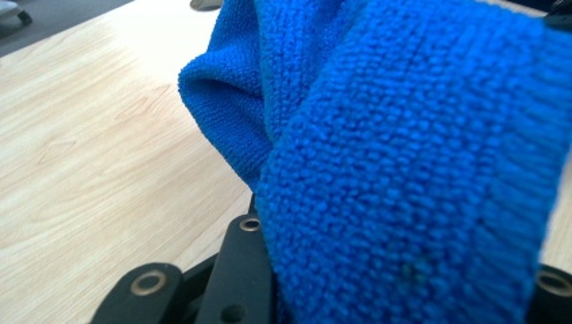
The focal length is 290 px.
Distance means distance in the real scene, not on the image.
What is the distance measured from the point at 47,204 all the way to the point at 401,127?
26.5cm

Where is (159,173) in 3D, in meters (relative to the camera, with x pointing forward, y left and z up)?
(0.236, 0.102, -0.009)

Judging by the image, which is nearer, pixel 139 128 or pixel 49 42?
pixel 139 128

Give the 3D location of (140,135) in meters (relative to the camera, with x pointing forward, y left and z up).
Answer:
(0.259, 0.129, 0.023)

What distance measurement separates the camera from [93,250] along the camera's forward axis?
200 mm

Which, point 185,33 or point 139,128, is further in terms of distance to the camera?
point 185,33

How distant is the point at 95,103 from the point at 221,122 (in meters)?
0.23

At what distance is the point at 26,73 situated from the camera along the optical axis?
0.31 metres

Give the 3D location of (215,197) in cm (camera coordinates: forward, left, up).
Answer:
(22.2, 5.4, -2.7)

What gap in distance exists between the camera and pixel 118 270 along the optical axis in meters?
0.19

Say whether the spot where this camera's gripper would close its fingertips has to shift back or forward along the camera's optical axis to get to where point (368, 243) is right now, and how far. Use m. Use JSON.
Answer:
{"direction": "back", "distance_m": 0.056}

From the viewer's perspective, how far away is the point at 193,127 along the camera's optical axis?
26.3 centimetres

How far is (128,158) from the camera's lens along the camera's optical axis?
24.5 centimetres

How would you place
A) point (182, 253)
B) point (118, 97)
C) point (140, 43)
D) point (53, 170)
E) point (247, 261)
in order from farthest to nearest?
point (140, 43) → point (118, 97) → point (53, 170) → point (182, 253) → point (247, 261)

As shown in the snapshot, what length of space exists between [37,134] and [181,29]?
19.4cm

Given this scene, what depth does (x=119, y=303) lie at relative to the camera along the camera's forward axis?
2.41 inches

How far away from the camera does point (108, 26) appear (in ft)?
1.20

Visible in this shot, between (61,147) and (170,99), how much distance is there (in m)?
0.10

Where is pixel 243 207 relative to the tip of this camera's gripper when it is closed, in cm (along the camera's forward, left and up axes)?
(10.4, 4.1, -2.6)

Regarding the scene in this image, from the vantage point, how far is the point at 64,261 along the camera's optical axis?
0.644ft

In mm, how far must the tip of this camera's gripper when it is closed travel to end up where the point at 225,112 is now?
44

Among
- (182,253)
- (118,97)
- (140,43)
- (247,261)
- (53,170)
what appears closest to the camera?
(247,261)

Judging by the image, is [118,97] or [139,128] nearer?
[139,128]

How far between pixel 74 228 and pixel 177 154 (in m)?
0.09

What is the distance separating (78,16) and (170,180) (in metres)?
1.74

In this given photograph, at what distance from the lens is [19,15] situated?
142.3cm

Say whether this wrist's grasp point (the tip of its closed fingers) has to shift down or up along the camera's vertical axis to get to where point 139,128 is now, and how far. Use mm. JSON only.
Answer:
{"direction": "up", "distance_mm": 37}
